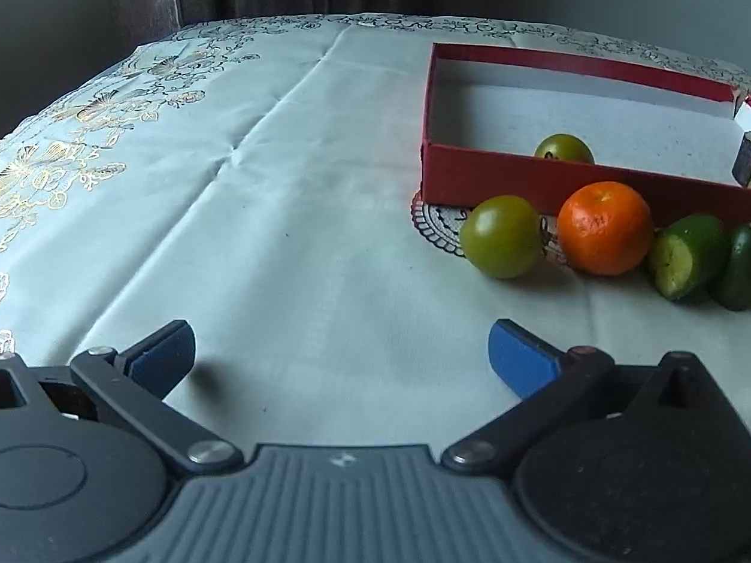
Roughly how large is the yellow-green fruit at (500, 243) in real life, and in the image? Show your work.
Real size: about 3.3 cm
Edges: (497, 197), (503, 278)
Size in pixels = sqrt((503 - 497)^2 + (278 - 197)^2) = 81 px
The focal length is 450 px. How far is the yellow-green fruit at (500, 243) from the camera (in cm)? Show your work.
Distance from the camera = focal length * real size / size in pixels = 450 * 3.3 / 81 = 18.3 cm
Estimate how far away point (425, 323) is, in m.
0.166
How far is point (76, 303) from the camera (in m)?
0.178
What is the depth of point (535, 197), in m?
0.204
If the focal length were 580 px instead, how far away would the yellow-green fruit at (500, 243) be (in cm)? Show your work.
Distance from the camera = focal length * real size / size in pixels = 580 * 3.3 / 81 = 23.6 cm
